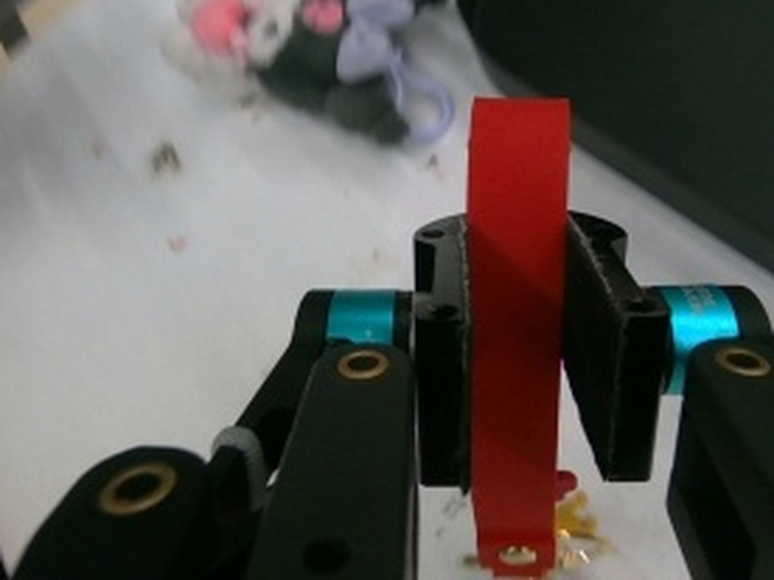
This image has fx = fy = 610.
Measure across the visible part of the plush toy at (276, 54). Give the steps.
Physical size ≈ 11.3 cm
Endpoints: (166, 52), (402, 58)
Apparent size = √((402 - 166)² + (58 - 52)²) = 236 px
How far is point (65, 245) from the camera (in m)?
0.328
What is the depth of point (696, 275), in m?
0.226
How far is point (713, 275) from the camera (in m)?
0.224
